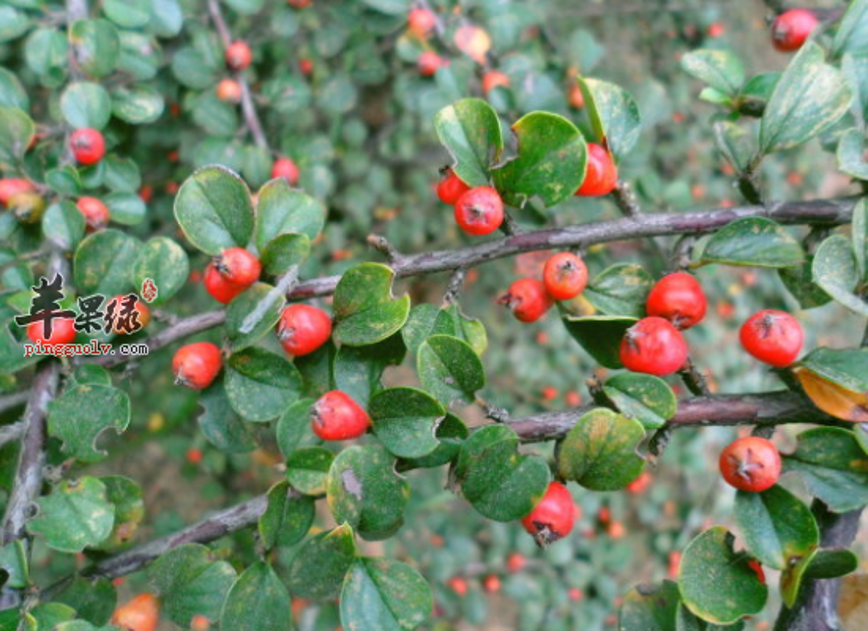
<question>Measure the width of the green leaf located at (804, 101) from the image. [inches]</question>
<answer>0.3 inches</answer>
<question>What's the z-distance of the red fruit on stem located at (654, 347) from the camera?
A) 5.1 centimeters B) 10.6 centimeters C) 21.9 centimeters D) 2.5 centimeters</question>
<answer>B</answer>
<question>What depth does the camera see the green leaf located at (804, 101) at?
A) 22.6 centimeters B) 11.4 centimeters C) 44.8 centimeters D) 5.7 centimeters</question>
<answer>B</answer>
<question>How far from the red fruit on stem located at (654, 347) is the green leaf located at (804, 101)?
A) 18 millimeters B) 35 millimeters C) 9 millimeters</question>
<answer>B</answer>
